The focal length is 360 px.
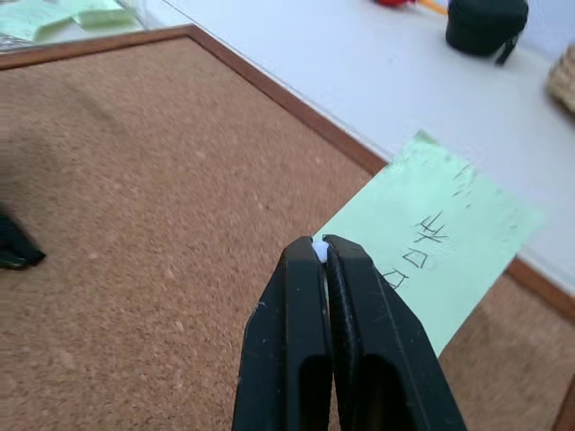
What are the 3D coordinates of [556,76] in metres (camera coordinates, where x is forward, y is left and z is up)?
(0.354, -0.283, 0.143)

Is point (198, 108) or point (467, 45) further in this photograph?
point (467, 45)

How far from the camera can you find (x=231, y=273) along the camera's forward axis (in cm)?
16.4

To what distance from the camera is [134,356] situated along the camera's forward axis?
0.133 m

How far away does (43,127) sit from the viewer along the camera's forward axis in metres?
0.208

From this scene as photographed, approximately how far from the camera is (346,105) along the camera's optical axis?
0.293 meters

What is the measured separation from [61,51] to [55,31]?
27mm

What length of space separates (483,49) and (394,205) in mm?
388

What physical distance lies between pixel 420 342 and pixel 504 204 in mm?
95

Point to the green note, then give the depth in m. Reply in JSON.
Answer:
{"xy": [439, 255], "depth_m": 0.125}

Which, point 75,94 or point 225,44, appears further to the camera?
point 225,44

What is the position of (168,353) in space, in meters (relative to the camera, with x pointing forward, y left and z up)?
(0.136, 0.044, -0.054)

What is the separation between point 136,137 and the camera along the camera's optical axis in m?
0.215

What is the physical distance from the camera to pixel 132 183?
0.625ft

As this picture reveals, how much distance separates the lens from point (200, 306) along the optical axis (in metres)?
0.151

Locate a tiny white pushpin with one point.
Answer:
(318,250)

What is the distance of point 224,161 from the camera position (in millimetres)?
215

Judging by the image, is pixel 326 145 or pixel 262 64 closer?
pixel 326 145

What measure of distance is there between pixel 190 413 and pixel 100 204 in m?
0.111
